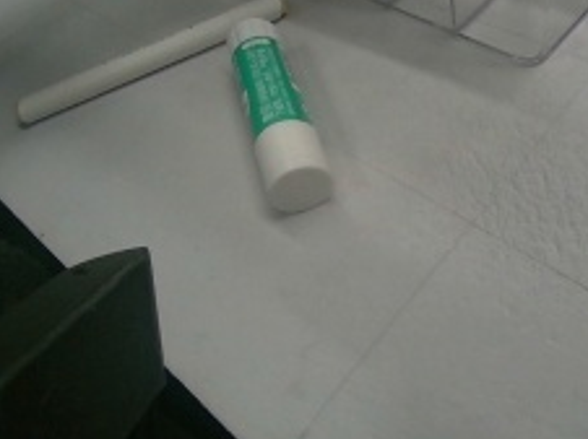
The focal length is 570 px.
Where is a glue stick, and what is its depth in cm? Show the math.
Position in the image: (287, 151)
Opposite edges: (251, 122), (303, 105)
Size in pixels = sqrt((303 - 251)^2 + (122 - 105)^2) = 55 px
Actual size: about 2.2 cm
Depth = focal length * actual size / size in pixels = 570 * 2.2 / 55 = 22.8 cm
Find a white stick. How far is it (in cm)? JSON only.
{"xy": [81, 87], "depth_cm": 28.2}
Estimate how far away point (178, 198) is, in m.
0.244
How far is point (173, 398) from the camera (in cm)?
19.9
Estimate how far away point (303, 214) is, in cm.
22.7
